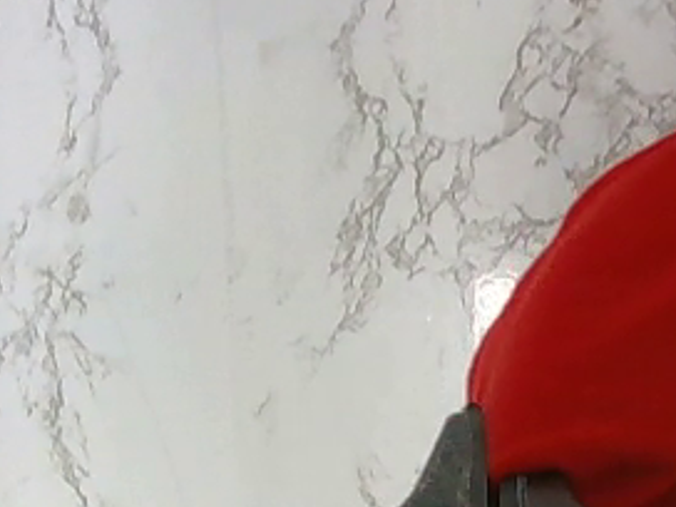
<question>What is the depth value of pixel 383,127, in mm? A rough figure will do.</question>
<answer>around 387mm</answer>
<question>Find the difference in distance from the camera, pixel 125,83 versus pixel 351,438. Measure in mm. A rough figure will do.</question>
<answer>around 61mm</answer>
<question>Need depth of pixel 212,1 from the camera. Measure in mm. A rough figure will do.</question>
<answer>around 429mm</answer>
